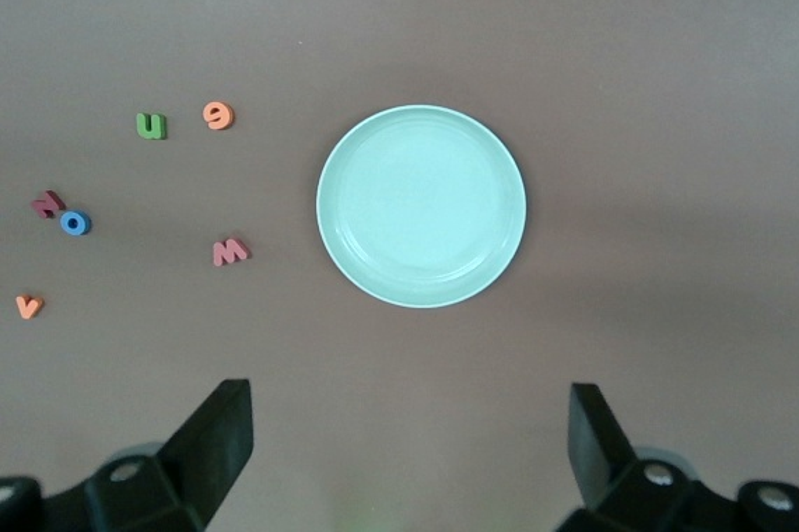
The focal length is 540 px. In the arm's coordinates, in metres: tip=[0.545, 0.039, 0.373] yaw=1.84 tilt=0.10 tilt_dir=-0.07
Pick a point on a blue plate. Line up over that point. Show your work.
Blue plate: pixel (421, 192)
Where the gripper would land: (448, 180)
Gap right in the image ≈ -0.026 m
Gap up in the image ≈ -0.012 m
Image right, in the arm's axes = (cos(yaw), sin(yaw)) = (cos(1.84), sin(1.84)) = (-0.266, 0.964)
Image up, in the arm's axes = (-sin(yaw), cos(yaw)) = (-0.964, -0.266)
Move = gap right * image right + gap up * image up = -0.026 * (-0.266, 0.964) + (-0.012) * (-0.964, -0.266) = (0.018, -0.022) m
Goal = tip + move = (0.545, 0.039) + (0.018, -0.022) = (0.563, 0.017) m
Length of the move = sqrt(0.018^2 + (-0.022)^2) = 0.028 m
Lined up before the move (within 0.02 m)? 0.028 >= 0.02, so no
